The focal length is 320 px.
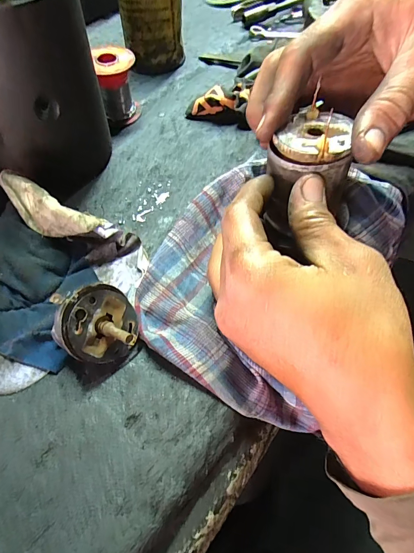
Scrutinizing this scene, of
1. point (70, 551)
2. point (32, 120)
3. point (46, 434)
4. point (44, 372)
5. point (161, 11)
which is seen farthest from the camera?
point (161, 11)

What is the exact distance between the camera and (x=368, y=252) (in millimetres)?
158

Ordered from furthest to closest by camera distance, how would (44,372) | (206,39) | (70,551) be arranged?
1. (206,39)
2. (44,372)
3. (70,551)

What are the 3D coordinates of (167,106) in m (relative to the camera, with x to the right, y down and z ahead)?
(-0.048, -0.186, 0.375)

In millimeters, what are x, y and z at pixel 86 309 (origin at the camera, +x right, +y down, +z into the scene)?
(-72, 21, 183)

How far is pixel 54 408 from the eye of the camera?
0.184 metres

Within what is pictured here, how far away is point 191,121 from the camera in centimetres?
36.1

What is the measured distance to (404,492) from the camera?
13.6cm

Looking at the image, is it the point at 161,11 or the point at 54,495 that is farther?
the point at 161,11

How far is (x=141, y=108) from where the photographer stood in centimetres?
37.8

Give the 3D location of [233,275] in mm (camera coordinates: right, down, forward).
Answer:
(11, 1, 152)

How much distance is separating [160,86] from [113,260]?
270 millimetres

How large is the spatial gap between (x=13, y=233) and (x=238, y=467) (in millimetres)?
220

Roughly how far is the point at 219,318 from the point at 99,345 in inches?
3.12

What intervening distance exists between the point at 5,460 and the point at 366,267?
217mm

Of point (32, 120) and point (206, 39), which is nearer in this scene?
point (32, 120)

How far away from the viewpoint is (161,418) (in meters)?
0.181

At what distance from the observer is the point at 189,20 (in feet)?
1.773

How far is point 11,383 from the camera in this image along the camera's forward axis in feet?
0.626

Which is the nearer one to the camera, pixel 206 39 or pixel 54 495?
pixel 54 495

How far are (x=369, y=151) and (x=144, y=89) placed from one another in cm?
31.7

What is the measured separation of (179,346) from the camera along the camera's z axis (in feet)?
0.647

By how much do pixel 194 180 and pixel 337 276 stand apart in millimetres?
200
